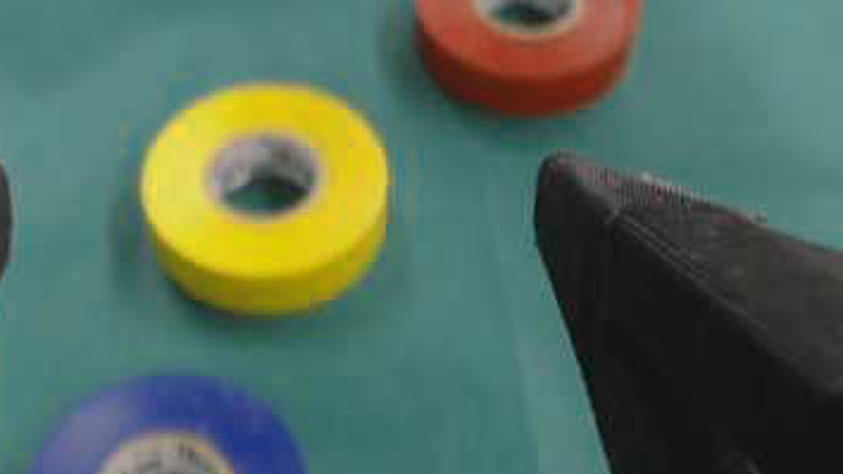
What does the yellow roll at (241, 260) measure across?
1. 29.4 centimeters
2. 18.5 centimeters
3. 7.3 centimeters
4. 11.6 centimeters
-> 3
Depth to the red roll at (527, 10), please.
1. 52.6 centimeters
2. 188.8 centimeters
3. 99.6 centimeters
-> 1
